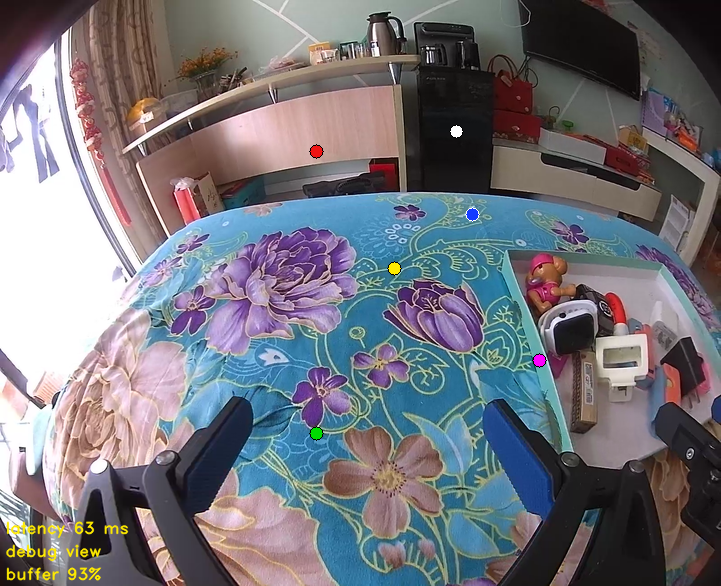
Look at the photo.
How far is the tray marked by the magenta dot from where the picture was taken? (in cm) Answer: 18.2 cm
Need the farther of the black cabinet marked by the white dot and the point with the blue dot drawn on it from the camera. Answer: the black cabinet marked by the white dot
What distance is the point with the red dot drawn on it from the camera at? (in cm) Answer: 124.3 cm
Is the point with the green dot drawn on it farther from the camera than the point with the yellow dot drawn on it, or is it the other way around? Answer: the point with the yellow dot drawn on it
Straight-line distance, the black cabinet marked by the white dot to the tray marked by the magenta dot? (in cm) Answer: 117.0 cm
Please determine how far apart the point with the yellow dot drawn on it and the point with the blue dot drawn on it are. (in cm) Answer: 15.9 cm
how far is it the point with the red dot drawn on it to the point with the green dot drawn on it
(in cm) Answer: 144.4 cm
